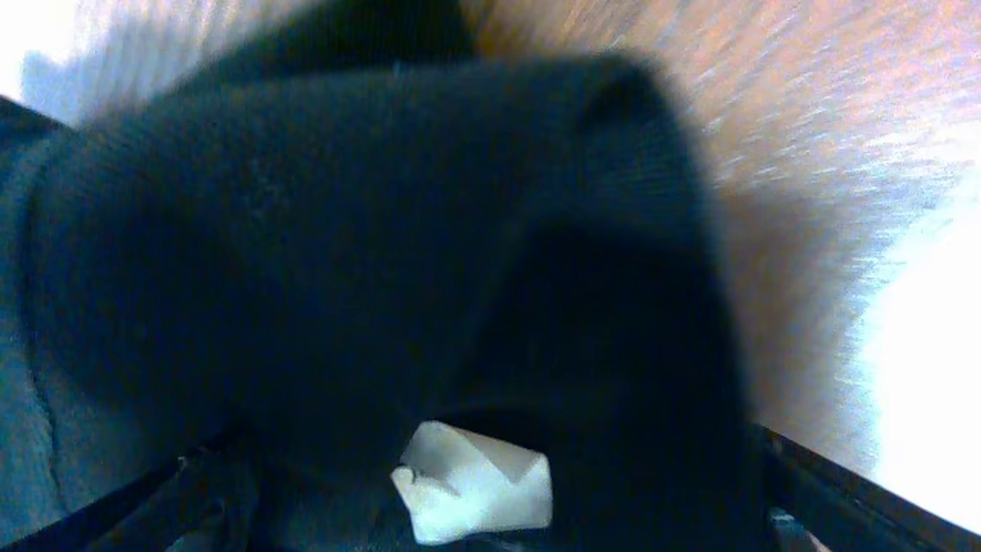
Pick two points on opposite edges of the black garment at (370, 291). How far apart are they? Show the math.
Actual size ≈ 13.9 cm
Opposite edges: (11, 291), (721, 291)
Size in the image = 721 − 11 = 710 px
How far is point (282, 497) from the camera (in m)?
0.095
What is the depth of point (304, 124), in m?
0.086
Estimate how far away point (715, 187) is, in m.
0.087
